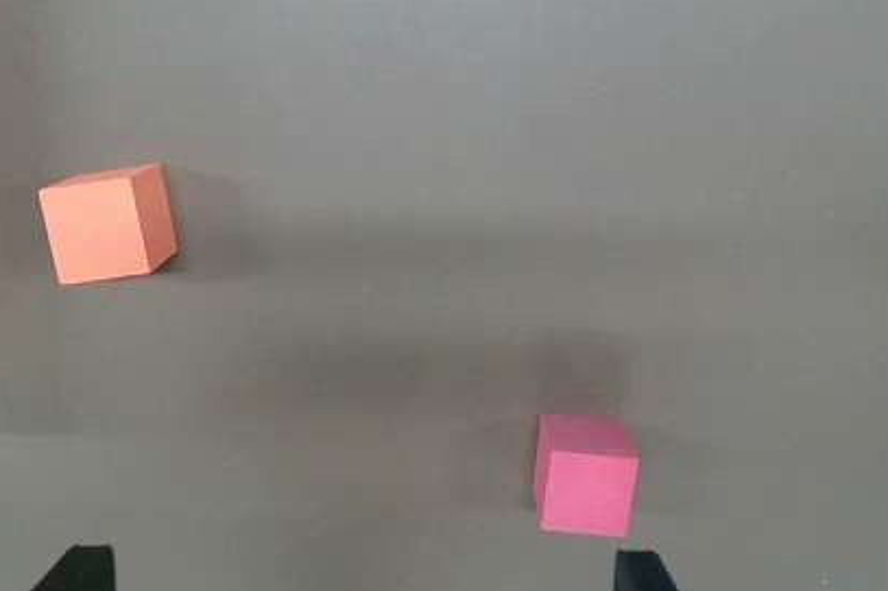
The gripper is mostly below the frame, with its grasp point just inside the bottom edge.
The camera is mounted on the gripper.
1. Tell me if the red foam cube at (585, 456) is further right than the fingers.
yes
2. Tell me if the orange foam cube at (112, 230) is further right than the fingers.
no
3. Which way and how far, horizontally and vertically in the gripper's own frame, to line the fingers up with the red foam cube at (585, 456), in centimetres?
11.8 centimetres right / 10.9 centimetres down
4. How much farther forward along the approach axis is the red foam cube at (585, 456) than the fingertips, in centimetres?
38.5 centimetres
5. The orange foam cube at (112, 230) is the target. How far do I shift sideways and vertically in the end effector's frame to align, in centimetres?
18.1 centimetres left / 4.3 centimetres up
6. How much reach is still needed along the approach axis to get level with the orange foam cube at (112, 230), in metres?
0.361 metres
